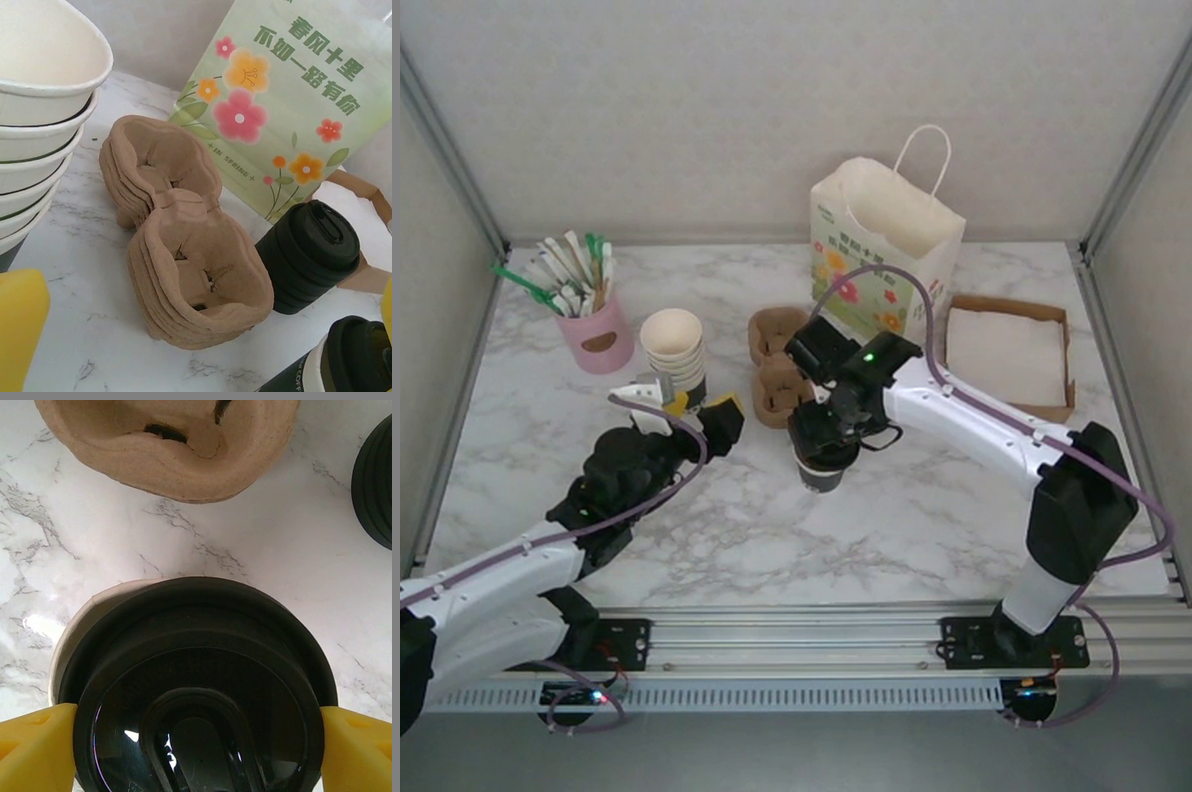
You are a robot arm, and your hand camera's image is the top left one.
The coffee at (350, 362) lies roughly 5 inches from the fingertips.
